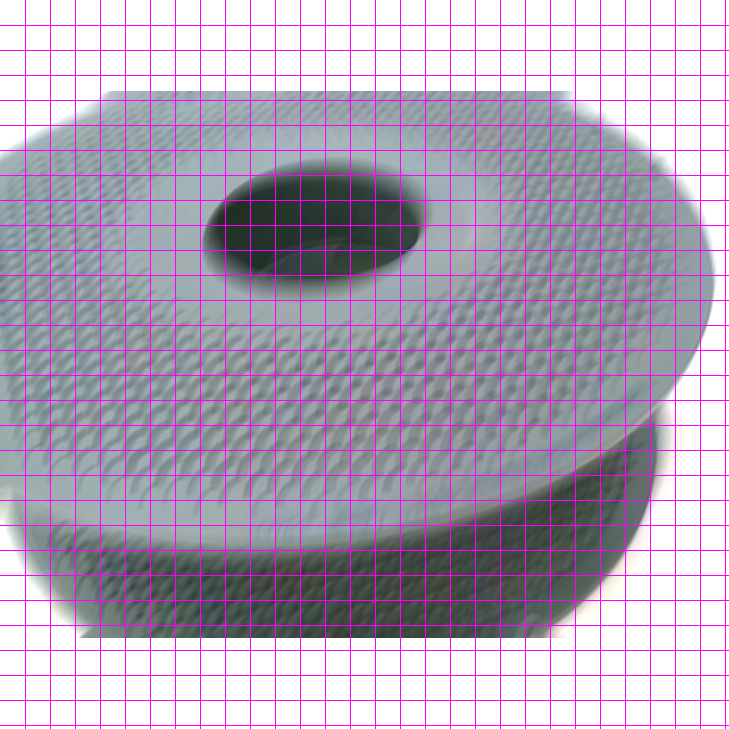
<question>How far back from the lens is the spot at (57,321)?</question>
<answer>18 cm</answer>
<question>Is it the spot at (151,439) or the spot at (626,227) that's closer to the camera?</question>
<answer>the spot at (151,439)</answer>
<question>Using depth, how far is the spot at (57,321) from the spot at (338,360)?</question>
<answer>6 cm</answer>
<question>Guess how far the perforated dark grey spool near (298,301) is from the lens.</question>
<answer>18 cm</answer>
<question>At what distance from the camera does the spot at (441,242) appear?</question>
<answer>19 cm</answer>
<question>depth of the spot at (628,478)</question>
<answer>21 cm</answer>
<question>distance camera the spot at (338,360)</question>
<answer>16 cm</answer>
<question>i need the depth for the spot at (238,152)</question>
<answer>23 cm</answer>
